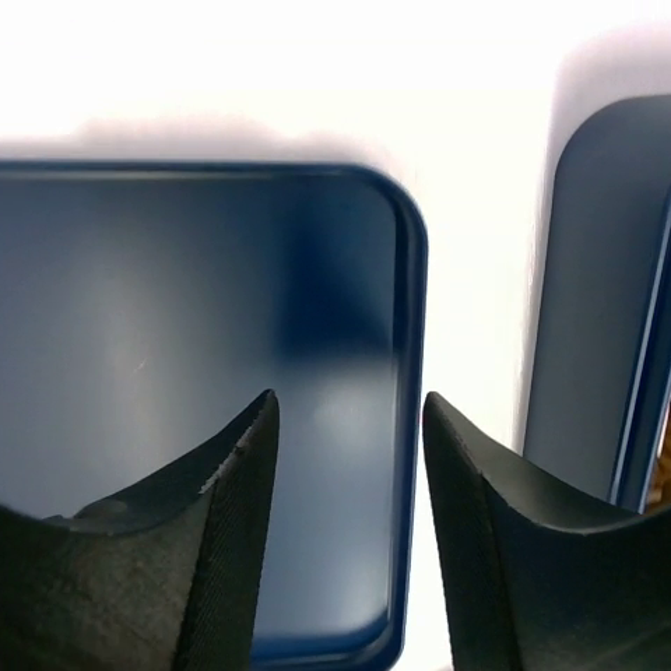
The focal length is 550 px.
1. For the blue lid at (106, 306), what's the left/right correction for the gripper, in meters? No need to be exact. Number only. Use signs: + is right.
-0.07
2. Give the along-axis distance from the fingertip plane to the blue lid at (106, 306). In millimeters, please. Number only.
25
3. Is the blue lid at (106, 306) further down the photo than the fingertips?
no
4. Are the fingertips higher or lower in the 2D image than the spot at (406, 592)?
higher
